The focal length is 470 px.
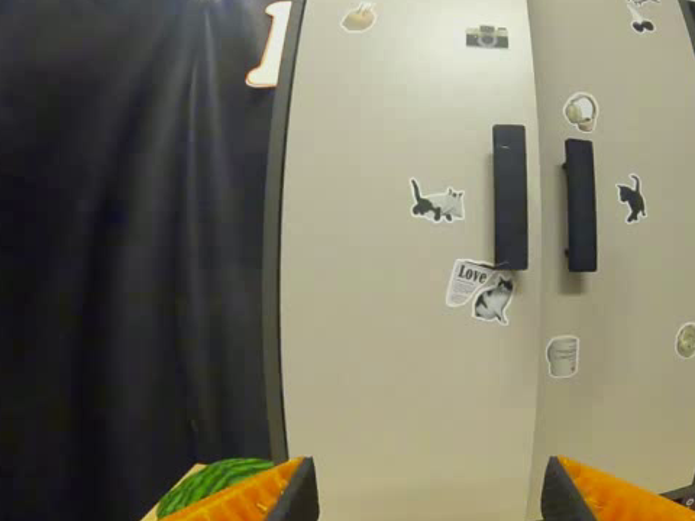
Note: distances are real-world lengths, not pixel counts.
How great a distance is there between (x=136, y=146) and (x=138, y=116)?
49 mm

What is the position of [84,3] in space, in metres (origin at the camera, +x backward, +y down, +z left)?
(-0.396, -0.332, 0.327)

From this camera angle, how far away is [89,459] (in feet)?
1.448

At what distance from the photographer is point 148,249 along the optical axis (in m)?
0.642

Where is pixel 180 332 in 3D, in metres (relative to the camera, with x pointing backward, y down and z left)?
(-0.726, 0.132, 0.280)

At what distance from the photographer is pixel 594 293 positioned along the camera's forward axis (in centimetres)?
34.0

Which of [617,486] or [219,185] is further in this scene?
[219,185]

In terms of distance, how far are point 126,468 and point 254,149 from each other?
0.584 m

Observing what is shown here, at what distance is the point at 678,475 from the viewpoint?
32.3 cm

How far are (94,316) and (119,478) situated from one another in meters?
0.243

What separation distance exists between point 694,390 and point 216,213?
28.24 inches

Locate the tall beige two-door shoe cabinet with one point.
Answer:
[503,216]

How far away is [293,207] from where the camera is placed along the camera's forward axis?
0.338 m

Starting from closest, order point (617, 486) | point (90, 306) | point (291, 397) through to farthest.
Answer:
point (617, 486)
point (291, 397)
point (90, 306)

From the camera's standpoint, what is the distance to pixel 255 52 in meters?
0.726

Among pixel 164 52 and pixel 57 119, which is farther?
pixel 164 52

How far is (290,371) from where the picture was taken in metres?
0.331

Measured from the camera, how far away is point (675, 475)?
32.4cm
